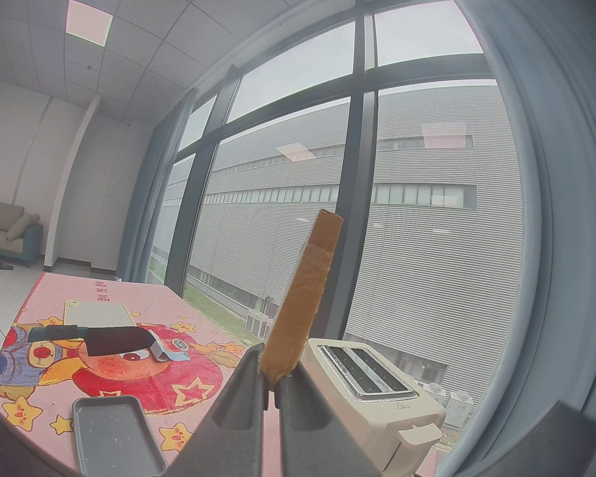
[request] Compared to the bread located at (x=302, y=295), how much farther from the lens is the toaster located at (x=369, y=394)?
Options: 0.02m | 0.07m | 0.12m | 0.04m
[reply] 0.12m
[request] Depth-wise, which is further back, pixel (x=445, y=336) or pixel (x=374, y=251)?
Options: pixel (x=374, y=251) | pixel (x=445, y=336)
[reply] pixel (x=374, y=251)
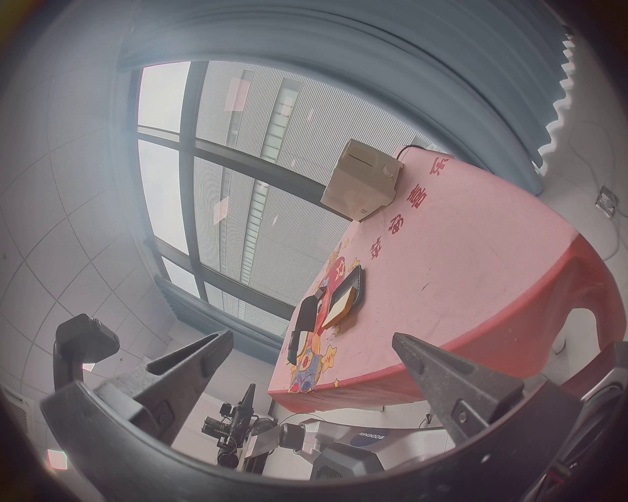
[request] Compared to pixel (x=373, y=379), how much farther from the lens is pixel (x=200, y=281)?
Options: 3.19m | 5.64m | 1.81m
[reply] 1.81m
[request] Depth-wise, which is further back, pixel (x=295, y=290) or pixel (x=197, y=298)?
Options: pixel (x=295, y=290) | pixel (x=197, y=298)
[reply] pixel (x=197, y=298)
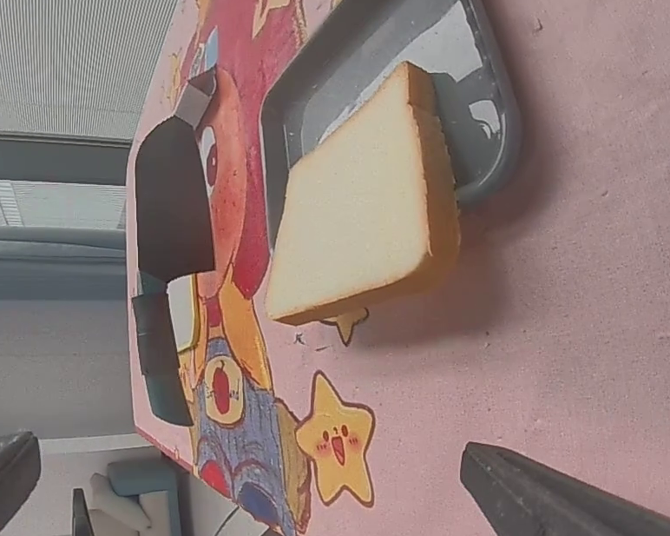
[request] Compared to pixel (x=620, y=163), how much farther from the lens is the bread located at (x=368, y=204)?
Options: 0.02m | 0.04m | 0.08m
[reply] 0.04m
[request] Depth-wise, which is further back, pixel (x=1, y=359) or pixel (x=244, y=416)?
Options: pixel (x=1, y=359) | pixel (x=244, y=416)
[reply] pixel (x=1, y=359)
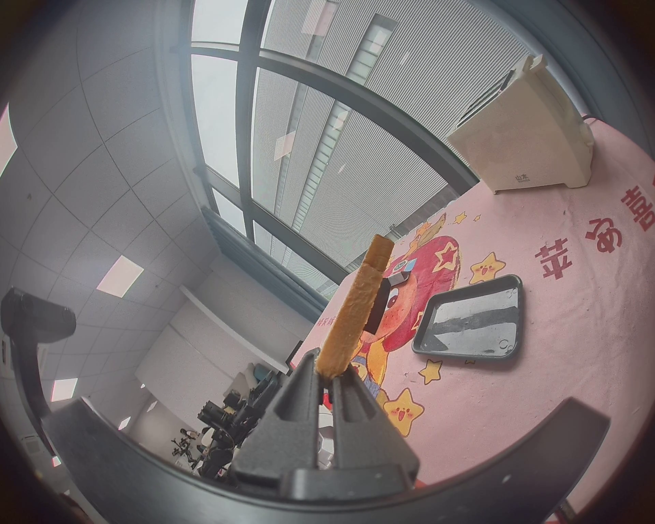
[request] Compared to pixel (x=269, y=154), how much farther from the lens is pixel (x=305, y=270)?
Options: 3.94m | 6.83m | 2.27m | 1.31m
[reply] 1.31m
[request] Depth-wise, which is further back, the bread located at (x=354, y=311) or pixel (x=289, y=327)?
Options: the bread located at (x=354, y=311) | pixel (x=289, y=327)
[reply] pixel (x=289, y=327)
